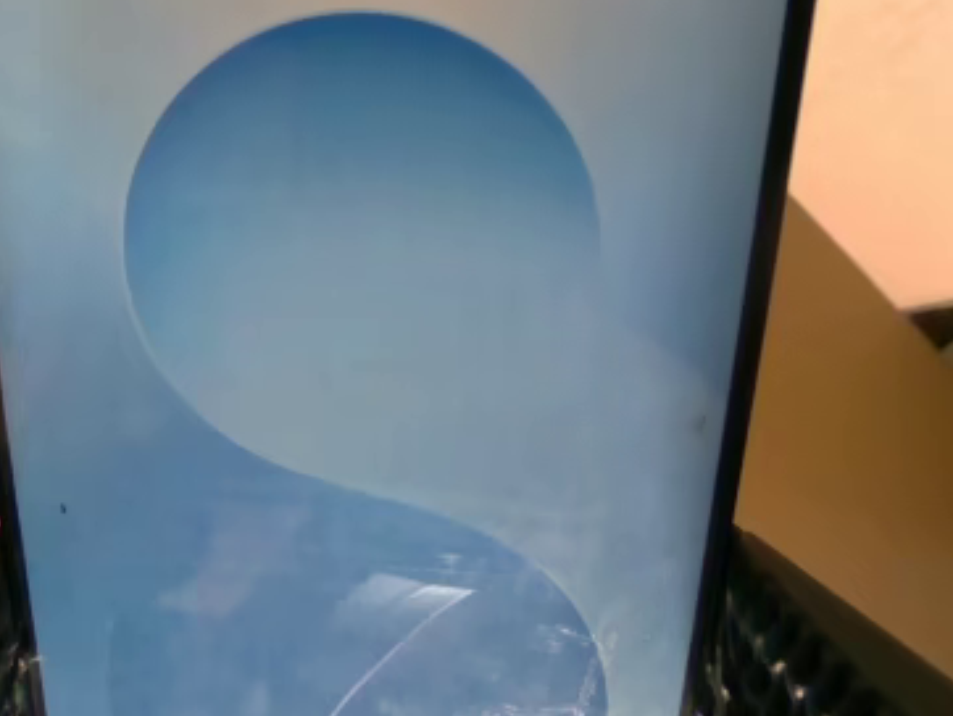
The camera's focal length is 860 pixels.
From where this photo was taken, how far away is the phone at column 369, row 46? Tell me briefly. Depth: 8 cm.
Estimate the vertical offset, in the tool frame, from the end-effector axis to the phone at column 369, row 46. Tell me briefly. About 6 cm up.
